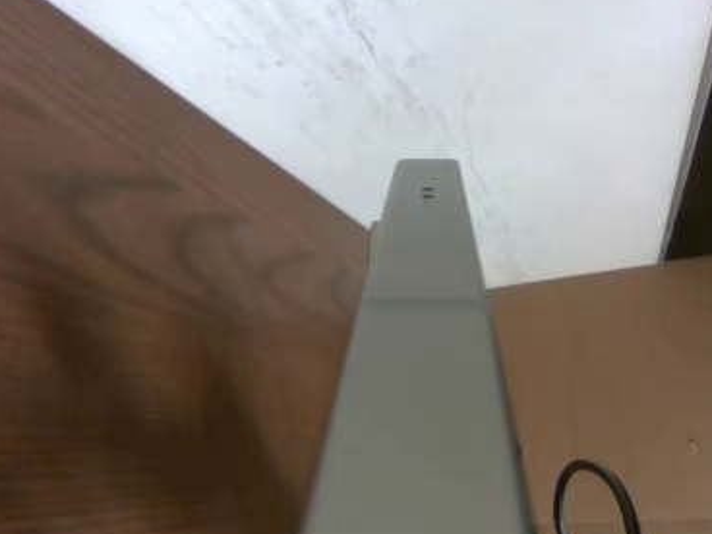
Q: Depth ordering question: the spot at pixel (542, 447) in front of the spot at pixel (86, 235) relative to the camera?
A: No
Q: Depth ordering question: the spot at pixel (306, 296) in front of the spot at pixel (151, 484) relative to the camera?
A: No
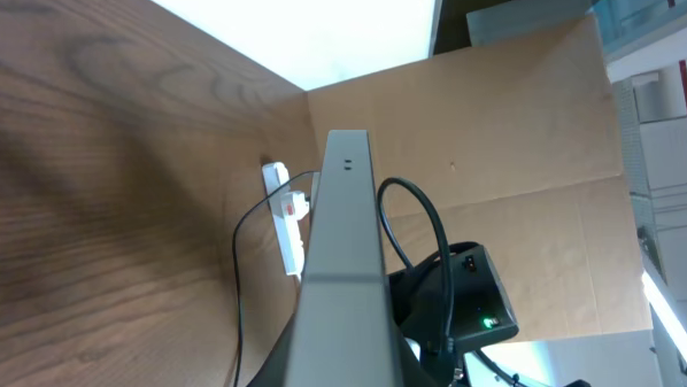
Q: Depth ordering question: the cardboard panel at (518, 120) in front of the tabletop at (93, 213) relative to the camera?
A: No
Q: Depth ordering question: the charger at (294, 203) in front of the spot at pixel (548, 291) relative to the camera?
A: Yes
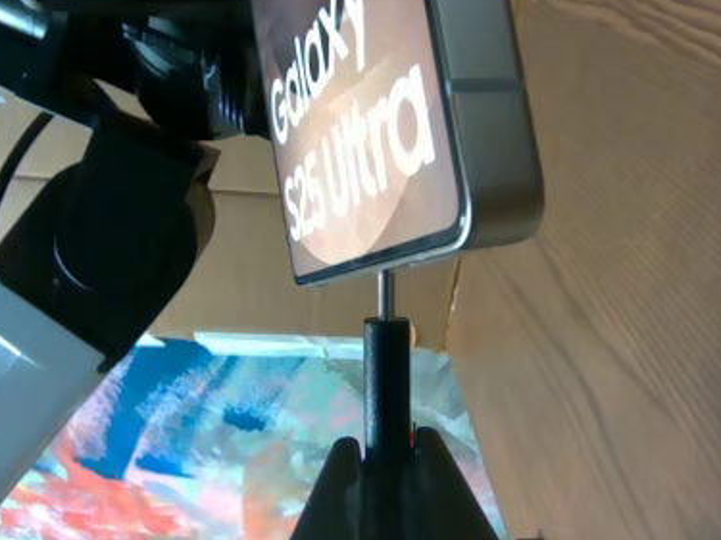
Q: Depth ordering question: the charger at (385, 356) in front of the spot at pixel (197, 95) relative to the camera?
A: Yes
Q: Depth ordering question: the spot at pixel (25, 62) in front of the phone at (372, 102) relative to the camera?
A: No
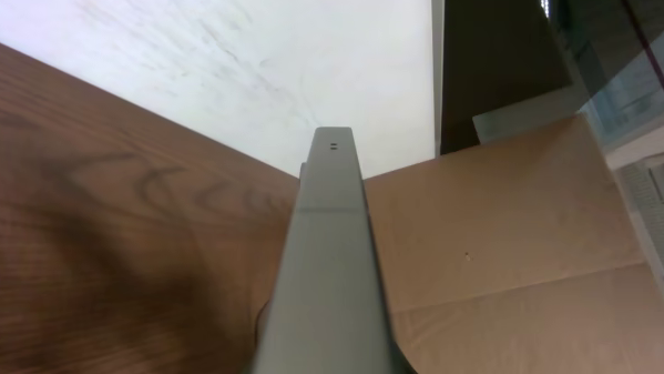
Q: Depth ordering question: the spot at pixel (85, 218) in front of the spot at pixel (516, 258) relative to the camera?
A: Yes
